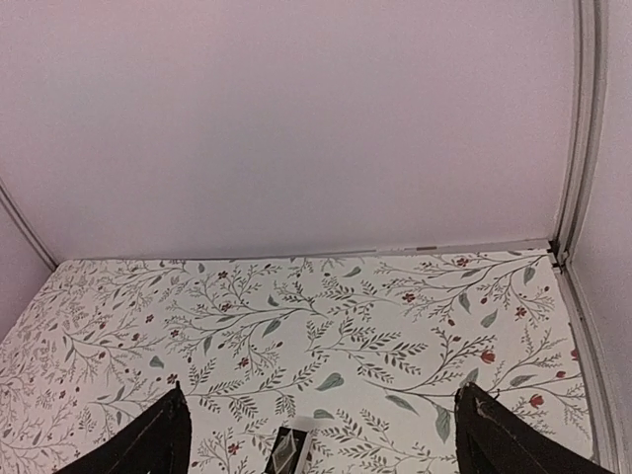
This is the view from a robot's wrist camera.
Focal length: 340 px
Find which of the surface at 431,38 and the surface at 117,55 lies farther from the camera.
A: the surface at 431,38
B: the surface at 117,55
B
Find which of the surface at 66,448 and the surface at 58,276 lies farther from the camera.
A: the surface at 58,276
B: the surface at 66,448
A
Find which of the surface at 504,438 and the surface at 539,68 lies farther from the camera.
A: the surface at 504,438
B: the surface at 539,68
B
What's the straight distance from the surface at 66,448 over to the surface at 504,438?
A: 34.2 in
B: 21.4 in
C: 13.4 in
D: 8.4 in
B
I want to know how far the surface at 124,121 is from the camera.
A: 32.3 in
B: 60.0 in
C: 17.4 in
C
